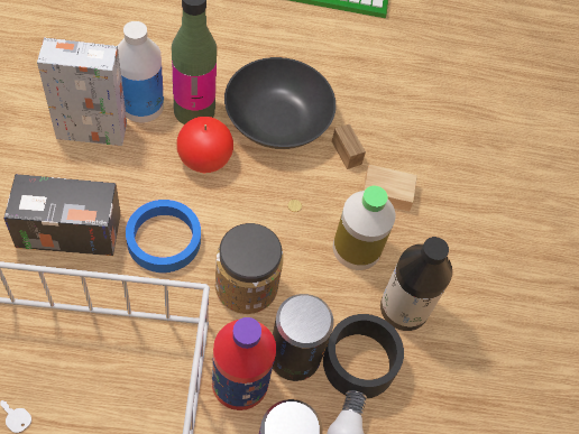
Prompt: closest to cam between the jar near (x=248, y=268) and the block near (x=393, y=184)?
Response: The jar.

Prompt: At what distance from the camera does the bottle near (x=193, y=61) appear? Measure in centimetres. Round it.
Response: 108 centimetres.

Prompt: Along the viewing direction, how far away is the box near (x=63, y=214)? Measure in centimetres. Round it.
Response: 103 centimetres.

Prompt: So how far is the block near (x=393, y=184) from the jar near (x=248, y=268)? Measure in centimetres. Round it.
Response: 28 centimetres.

Prompt: How far is the surface at (x=144, y=269) from where the picture was taken? Measure in centimetres. Round it.
Response: 109 centimetres.

Prompt: How far from the camera would you say the surface at (x=52, y=72) is? Measure in centimetres. Round it.
Response: 105 centimetres.

Prompt: Looking at this photo, what's the depth of the surface at (x=279, y=268)? Measure in centimetres. Round it.
Response: 101 centimetres.

Prompt: Please tell me the depth of the surface at (x=380, y=380) as seen from the camera. Measure in centimetres. Round it.
Response: 99 centimetres.

